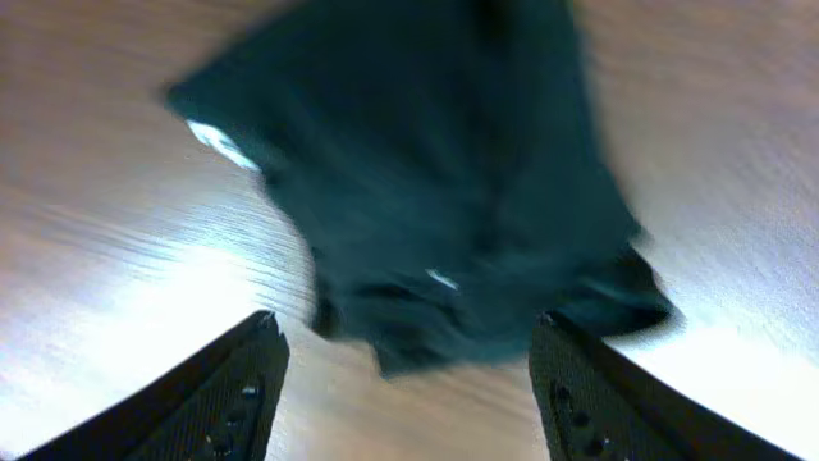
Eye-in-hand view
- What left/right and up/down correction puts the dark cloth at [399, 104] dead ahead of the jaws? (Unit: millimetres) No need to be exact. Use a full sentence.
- The lateral and vertical move bringing the gripper in line with the dark cloth at [399, 104] is 3 millimeters to the left and 46 millimeters up.
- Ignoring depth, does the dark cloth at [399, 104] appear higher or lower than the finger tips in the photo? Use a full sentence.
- In the photo, the dark cloth at [399, 104] appears higher than the finger tips.
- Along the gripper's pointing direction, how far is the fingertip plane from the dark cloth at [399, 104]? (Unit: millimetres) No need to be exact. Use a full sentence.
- Counting only the direction the gripper points, the dark cloth at [399, 104] is ahead of the jaw tips by 108 millimeters.
